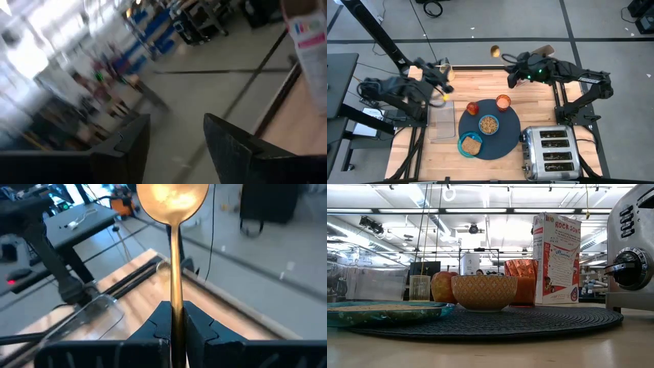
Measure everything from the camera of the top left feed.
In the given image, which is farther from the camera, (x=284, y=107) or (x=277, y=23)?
(x=277, y=23)

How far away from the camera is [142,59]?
4.91 m

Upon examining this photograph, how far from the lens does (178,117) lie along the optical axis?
2.66m

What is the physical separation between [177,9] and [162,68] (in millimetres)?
1697

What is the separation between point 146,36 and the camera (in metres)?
4.70

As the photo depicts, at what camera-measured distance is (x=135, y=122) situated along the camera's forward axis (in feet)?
0.29

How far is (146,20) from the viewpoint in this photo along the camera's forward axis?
4599mm

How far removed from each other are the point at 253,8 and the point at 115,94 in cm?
282.2

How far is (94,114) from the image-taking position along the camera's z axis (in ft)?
10.16

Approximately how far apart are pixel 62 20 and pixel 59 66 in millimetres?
1030

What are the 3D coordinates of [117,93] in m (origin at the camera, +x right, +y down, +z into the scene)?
(-0.827, 0.002, 2.920)

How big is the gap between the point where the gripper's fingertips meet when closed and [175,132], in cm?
237.9

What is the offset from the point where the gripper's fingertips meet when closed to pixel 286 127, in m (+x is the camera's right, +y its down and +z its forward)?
(0.380, 0.090, 0.417)

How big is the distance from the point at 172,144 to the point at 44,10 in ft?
12.73

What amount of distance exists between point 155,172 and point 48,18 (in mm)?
3890

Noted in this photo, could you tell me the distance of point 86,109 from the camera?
124.28 inches

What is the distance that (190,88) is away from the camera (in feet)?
10.10

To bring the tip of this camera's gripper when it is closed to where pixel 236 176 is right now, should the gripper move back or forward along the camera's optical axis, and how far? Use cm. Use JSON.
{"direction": "back", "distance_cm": 4.0}

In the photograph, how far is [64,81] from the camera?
3.86 meters

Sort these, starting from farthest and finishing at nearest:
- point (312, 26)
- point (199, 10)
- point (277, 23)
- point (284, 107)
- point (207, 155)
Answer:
point (199, 10), point (277, 23), point (207, 155), point (284, 107), point (312, 26)

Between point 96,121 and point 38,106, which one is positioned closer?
point 96,121

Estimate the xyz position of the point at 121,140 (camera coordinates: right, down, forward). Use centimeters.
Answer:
(-1.8, 1.9, 6.8)

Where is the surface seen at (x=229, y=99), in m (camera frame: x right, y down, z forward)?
(0.851, 0.068, 2.163)

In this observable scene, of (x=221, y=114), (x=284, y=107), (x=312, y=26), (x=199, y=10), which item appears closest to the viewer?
(x=312, y=26)

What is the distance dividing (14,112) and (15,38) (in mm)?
1505

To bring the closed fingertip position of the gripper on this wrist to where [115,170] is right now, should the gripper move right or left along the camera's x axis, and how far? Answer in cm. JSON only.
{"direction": "left", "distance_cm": 2.5}

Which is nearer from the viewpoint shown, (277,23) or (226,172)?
(226,172)
